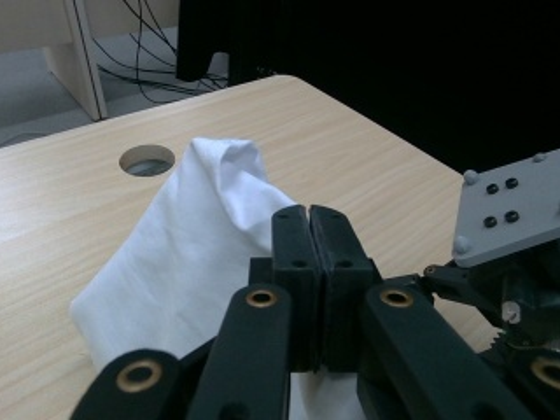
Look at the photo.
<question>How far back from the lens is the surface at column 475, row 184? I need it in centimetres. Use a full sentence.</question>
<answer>The camera's distance to the surface at column 475, row 184 comes out to 15.6 cm.</answer>
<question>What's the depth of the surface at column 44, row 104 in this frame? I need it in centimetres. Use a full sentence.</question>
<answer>By my estimate, the surface at column 44, row 104 is 165.3 cm from the camera.</answer>
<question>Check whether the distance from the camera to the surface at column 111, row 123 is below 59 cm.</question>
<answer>Yes</answer>
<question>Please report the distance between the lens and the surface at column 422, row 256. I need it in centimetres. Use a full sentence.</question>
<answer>The estimated depth of the surface at column 422, row 256 from the camera is 30.0 cm.</answer>
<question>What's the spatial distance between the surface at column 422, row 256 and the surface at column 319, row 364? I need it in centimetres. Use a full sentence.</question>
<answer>The surface at column 319, row 364 lies at a distance from the surface at column 422, row 256 of about 23.8 cm.</answer>
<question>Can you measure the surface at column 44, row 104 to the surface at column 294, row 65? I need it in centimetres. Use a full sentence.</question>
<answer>The straight-line distance between the surface at column 44, row 104 and the surface at column 294, row 65 is 114.8 cm.</answer>
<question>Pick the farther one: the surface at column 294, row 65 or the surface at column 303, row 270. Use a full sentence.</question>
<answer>Comparing the surface at column 294, row 65 with the surface at column 303, row 270, the object at greater depth is the surface at column 294, row 65.</answer>
